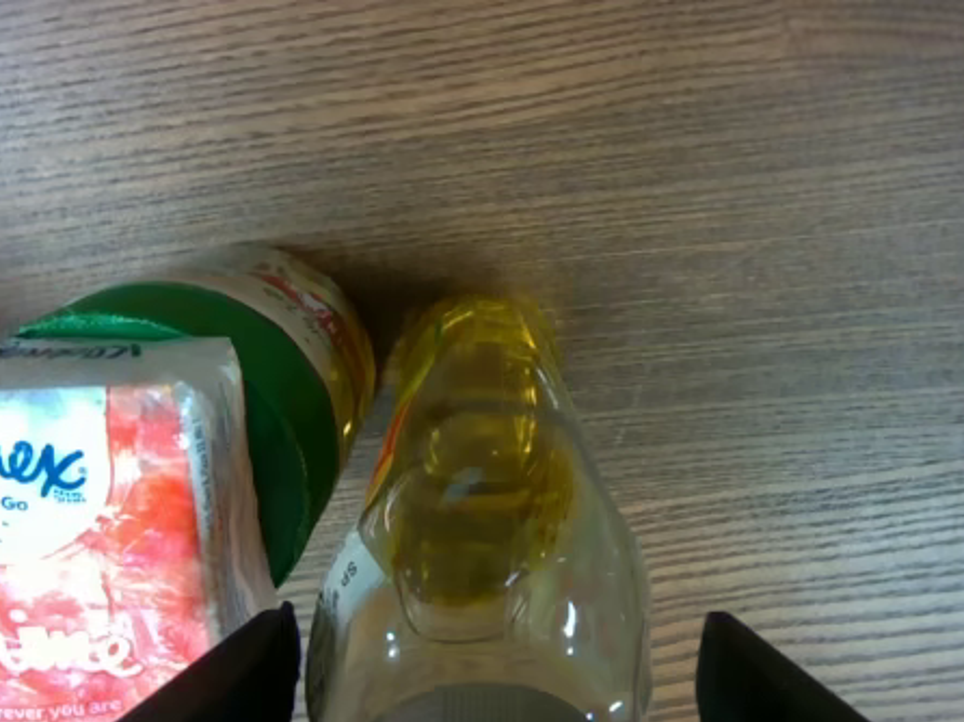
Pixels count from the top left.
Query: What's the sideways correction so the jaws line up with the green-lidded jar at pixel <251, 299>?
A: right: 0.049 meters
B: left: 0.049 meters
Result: B
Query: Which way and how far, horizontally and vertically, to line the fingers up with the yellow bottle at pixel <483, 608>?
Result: left: 0.002 meters; up: 0.005 meters
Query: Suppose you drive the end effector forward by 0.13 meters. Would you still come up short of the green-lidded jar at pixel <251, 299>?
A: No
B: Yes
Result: A
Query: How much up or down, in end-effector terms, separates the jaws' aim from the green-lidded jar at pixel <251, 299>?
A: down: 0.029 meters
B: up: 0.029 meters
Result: B
